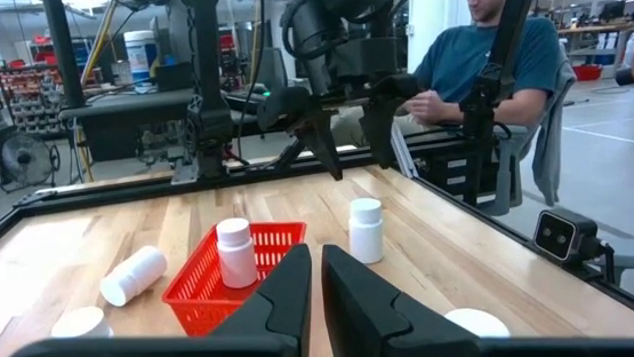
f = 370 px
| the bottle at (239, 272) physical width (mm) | 38 |
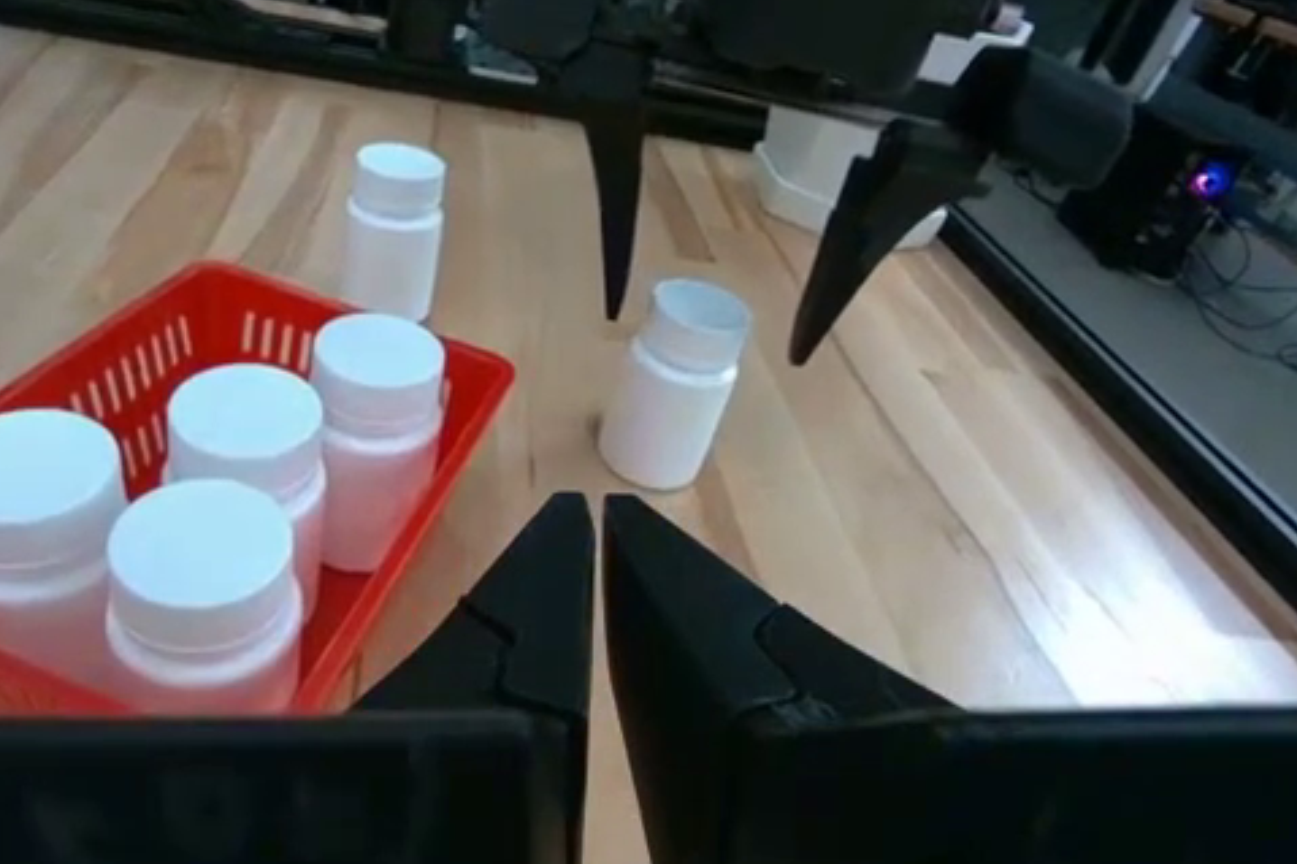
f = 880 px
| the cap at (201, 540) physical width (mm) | 34 |
